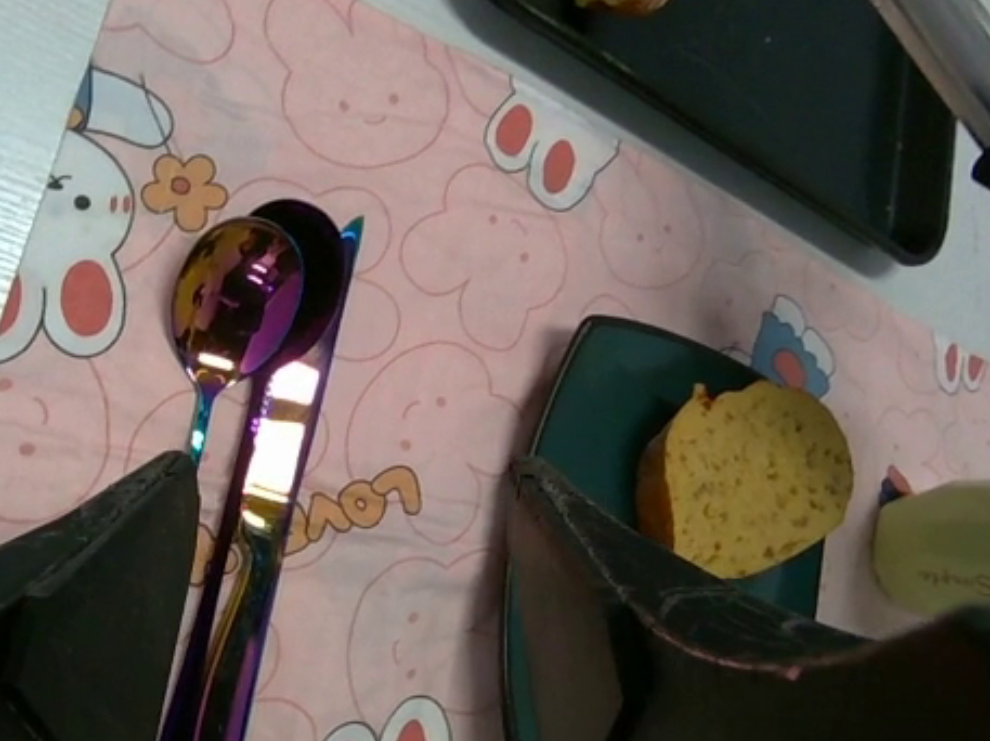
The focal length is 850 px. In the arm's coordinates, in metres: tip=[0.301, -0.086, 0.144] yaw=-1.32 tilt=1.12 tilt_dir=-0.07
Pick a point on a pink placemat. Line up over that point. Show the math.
Pink placemat: at (245, 87)
Where the gripper would land: (134, 482)
Error right in the image ≈ 0.030 m
Error up in the image ≈ 0.132 m
Image right, in the arm's axes = (cos(yaw), sin(yaw)) = (cos(-1.32), sin(-1.32)) = (0.248, -0.969)
Image up, in the arm's axes = (-sin(yaw), cos(yaw)) = (0.969, 0.248)
Move = error right × image right + error up × image up = 0.030 × (0.248, -0.969) + 0.132 × (0.969, 0.248) = (0.135, 0.004) m
New position = tip + move = (0.301, -0.086) + (0.135, 0.004) = (0.436, -0.082) m
Distance to move = √(0.135² + 0.004²) = 0.135 m
Lined up already (within 0.02 m)? 0.135 ≥ 0.02, so no
